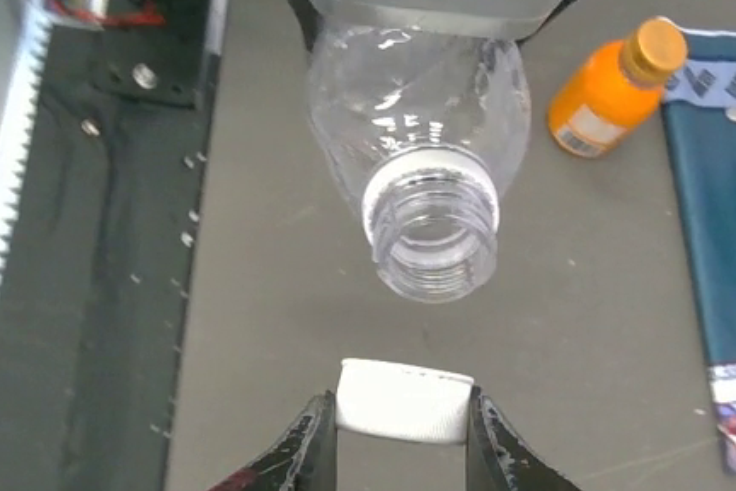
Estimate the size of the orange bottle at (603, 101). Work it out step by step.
True size ~ 12.1 cm
Edges: (560, 145), (677, 28)
Size in pixels = sqrt((677 - 560)**2 + (145 - 28)**2) = 165 px
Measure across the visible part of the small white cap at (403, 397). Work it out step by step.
True size ~ 1.6 cm
Edges: (397, 439), (409, 365)
Size in pixels = sqrt((409 - 397)**2 + (439 - 365)**2) = 75 px
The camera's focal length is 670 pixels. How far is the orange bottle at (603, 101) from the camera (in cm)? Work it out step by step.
Distance = focal length * true size / size in pixels = 670 * 12.1 / 165 = 49.1 cm
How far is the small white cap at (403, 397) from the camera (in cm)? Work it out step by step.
Distance = focal length * true size / size in pixels = 670 * 1.6 / 75 = 14.3 cm
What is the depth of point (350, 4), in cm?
10.5
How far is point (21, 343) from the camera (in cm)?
41.4
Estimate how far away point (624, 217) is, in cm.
55.7
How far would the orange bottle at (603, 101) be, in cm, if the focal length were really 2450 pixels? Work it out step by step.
Distance = focal length * true size / size in pixels = 2450 * 12.1 / 165 = 179.7 cm
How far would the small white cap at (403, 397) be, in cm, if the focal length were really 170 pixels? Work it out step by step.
Distance = focal length * true size / size in pixels = 170 * 1.6 / 75 = 3.6 cm
